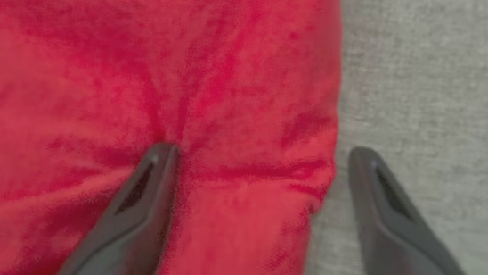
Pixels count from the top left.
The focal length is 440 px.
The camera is 89 mm above the table.
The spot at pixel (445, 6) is 0 mm above the table.
